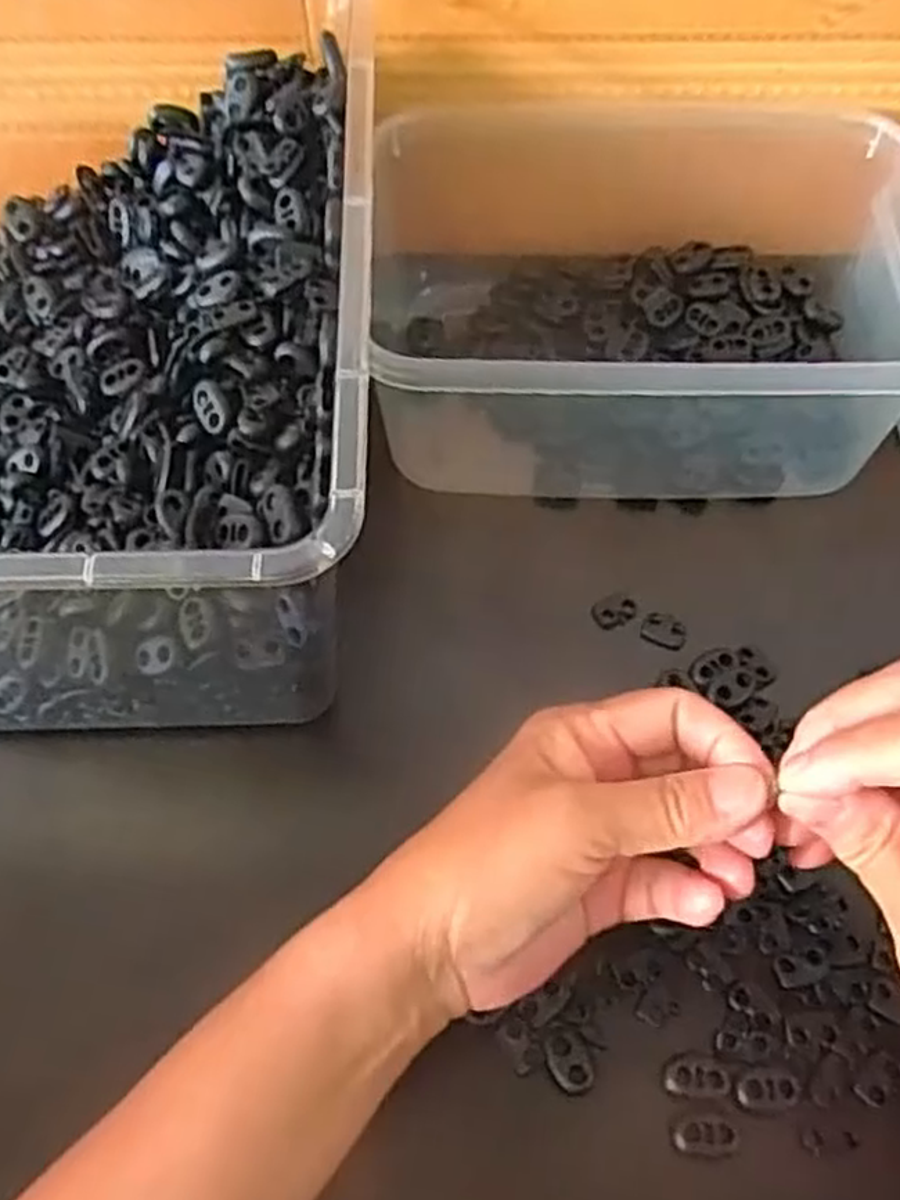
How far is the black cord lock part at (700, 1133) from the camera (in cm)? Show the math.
Opposite edges: (670, 1137), (738, 1137)
Physical span ≈ 2.2 cm
Span in the image = 738 − 670 = 68 px
Focal length ≈ 970 px
Distance = focal length × physical span / span in the image = 970 × 2.2 / 68 = 31.4 cm
